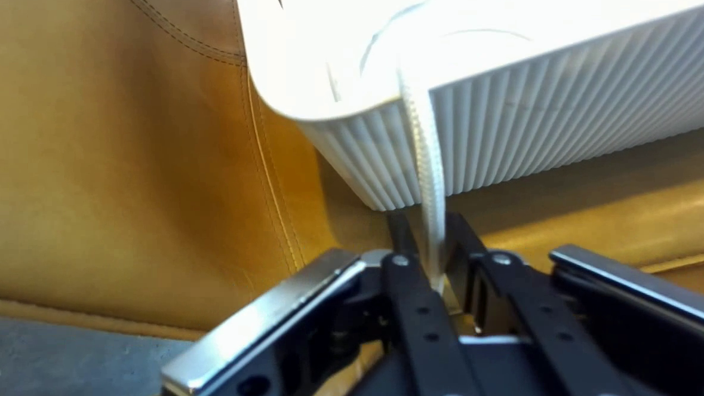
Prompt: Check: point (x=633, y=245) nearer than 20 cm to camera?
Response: no

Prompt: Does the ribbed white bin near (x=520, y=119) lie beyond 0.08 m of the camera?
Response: yes

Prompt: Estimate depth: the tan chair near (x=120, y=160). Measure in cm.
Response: Looks like 17.9 cm.

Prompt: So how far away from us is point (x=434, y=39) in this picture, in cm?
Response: It's 32.1 cm away.

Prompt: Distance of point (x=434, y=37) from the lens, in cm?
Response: Depth: 32.2 cm.

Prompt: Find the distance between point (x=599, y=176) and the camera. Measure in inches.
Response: About 10.5 in from the camera.

